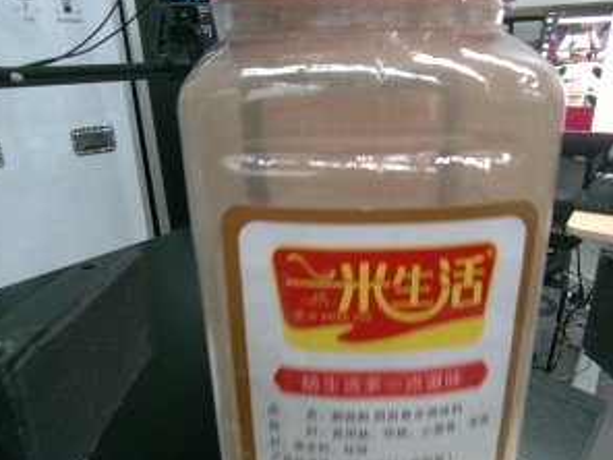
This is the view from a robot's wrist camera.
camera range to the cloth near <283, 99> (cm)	not in view
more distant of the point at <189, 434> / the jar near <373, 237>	point at <189, 434>
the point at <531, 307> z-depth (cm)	9
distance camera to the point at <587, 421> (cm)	28
